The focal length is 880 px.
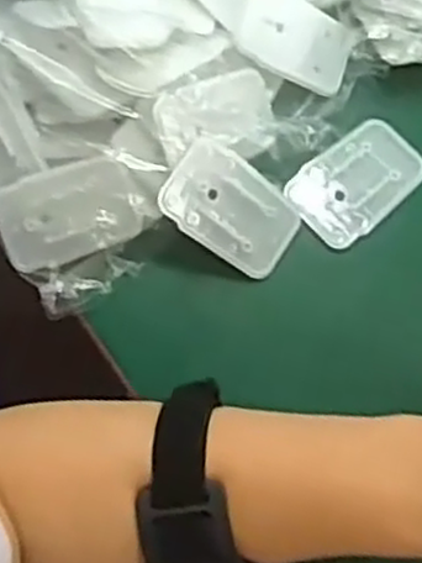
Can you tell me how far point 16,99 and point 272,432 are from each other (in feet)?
0.686

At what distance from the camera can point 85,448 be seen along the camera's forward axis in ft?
1.186

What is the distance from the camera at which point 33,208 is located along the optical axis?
0.423m

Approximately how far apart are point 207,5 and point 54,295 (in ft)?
0.555

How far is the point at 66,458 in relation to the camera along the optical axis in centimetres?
35.9

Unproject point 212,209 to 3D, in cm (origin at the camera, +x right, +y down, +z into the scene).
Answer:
(0.1, -3.6, 42.7)

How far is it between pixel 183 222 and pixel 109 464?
0.402ft

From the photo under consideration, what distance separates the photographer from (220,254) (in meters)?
0.433

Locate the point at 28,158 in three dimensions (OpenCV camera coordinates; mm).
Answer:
(-90, -60, 425)

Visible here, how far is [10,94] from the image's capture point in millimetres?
434

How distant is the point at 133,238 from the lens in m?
0.427

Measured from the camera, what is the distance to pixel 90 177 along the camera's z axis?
0.416 metres

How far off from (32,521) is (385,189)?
0.766 feet

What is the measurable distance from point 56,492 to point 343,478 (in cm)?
11.1

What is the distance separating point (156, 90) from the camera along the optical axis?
16.16 inches

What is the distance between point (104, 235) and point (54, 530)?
0.452 feet

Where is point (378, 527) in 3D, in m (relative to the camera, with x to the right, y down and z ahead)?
(0.060, 0.088, 0.339)

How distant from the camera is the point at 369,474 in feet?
1.118
